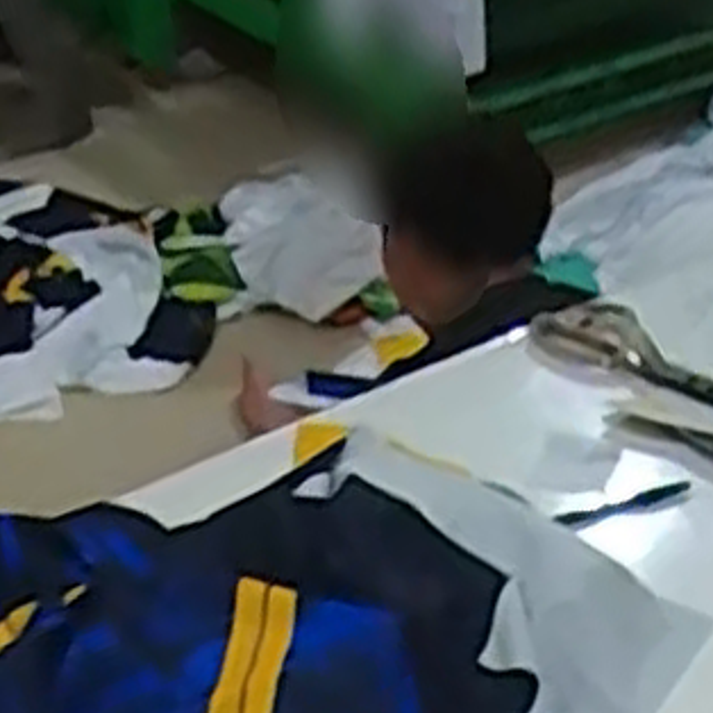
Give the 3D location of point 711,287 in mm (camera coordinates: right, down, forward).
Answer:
(289, -55, 1234)

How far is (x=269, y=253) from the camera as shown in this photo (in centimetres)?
270.0

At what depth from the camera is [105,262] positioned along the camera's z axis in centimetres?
279.3

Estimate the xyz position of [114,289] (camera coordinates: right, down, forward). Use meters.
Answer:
(-0.432, -0.118, 2.715)

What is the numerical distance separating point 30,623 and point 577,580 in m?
0.320

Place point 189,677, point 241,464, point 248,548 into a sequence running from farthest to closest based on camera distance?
point 241,464
point 248,548
point 189,677

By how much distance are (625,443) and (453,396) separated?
4.99 inches

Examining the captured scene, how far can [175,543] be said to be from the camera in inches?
35.67

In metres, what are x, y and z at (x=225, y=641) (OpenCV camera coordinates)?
(-0.071, 0.155, 0.806)

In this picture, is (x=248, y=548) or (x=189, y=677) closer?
(x=189, y=677)

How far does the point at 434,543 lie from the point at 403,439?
5.65 inches

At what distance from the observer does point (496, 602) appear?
0.873 metres

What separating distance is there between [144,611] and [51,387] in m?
1.716

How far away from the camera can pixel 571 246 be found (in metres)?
2.918

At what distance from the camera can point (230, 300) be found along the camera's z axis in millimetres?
2678

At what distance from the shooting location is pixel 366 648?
0.819 meters

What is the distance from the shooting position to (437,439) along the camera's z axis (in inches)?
40.79

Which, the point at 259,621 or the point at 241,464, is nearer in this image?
the point at 259,621

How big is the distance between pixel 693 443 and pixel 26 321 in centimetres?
173.6

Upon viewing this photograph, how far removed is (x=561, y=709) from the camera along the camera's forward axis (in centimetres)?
82.3

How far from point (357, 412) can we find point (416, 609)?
0.233 m

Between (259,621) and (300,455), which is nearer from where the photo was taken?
(259,621)

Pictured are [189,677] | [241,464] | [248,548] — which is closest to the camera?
[189,677]
